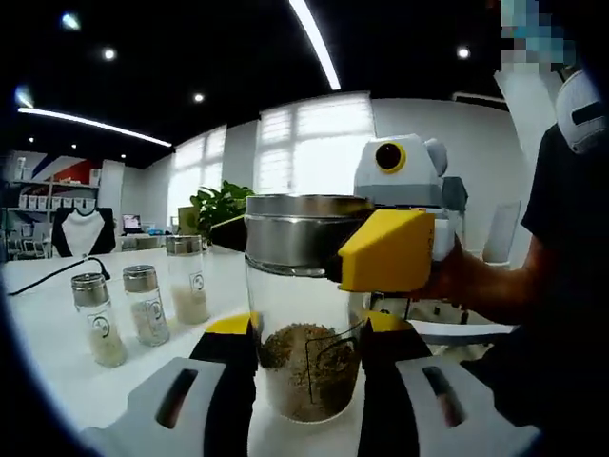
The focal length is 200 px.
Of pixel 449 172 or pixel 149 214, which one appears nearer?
pixel 449 172

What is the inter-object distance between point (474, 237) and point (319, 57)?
8.754 feet

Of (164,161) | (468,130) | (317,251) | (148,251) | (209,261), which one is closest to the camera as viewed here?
(317,251)

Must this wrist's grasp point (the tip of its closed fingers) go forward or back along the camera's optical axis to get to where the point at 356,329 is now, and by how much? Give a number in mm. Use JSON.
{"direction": "back", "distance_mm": 45}

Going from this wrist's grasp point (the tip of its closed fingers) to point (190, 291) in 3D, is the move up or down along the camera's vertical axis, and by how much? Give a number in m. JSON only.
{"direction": "down", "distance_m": 0.034}

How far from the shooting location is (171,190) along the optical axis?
3.382m

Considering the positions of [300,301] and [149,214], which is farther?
[149,214]

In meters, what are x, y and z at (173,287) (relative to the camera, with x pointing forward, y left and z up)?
(0.212, 0.183, -0.080)

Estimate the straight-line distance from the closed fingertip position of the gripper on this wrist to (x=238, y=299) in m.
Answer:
0.260

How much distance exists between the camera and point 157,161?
3.618m

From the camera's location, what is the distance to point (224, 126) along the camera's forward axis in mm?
2961

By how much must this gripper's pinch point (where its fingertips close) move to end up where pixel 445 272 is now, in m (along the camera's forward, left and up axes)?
(0.025, -0.126, 0.009)

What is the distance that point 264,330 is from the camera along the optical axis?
0.078 m

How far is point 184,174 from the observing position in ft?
10.698

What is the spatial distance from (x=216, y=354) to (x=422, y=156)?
178 millimetres

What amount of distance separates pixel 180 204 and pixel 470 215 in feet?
15.346

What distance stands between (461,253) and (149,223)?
3.942 metres

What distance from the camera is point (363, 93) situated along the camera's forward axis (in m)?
2.231

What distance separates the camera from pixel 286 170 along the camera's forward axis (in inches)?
101.66

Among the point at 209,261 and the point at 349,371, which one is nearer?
the point at 349,371

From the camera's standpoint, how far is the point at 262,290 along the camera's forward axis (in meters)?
0.075

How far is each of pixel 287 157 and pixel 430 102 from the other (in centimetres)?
212.1

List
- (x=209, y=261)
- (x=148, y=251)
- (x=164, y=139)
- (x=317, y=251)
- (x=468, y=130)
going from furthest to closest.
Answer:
1. (x=164, y=139)
2. (x=468, y=130)
3. (x=148, y=251)
4. (x=209, y=261)
5. (x=317, y=251)

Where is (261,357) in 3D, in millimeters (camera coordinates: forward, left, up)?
(83, 25, -66)

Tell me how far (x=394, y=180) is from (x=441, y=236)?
7.9 cm

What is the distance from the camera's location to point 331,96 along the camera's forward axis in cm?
237.2

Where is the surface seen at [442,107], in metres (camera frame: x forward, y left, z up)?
(1.858, -1.722, 1.571)
